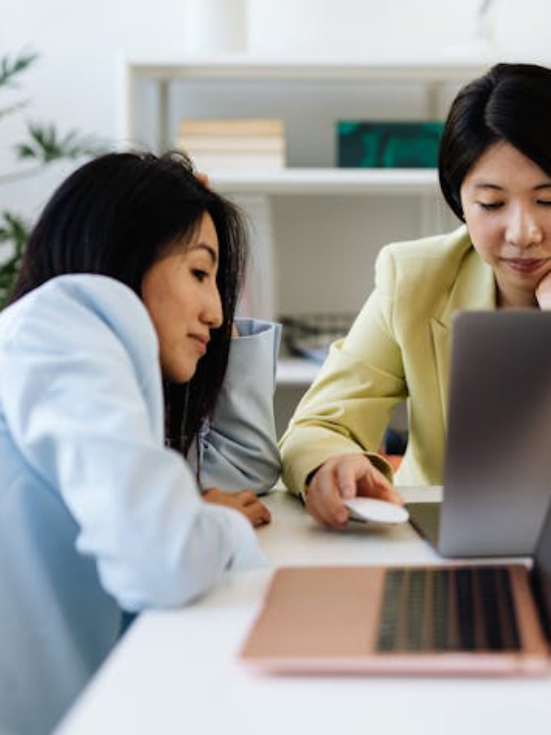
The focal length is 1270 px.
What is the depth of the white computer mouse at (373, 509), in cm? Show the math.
Edge pixels: (346, 507), (409, 516)
Real size ≈ 6.1 cm
Size in pixels = sqrt((409 - 346)^2 + (516 - 507)^2) = 64 px
Distance = focal length * real size / size in pixels = 1270 * 6.1 / 64 = 121.0 cm
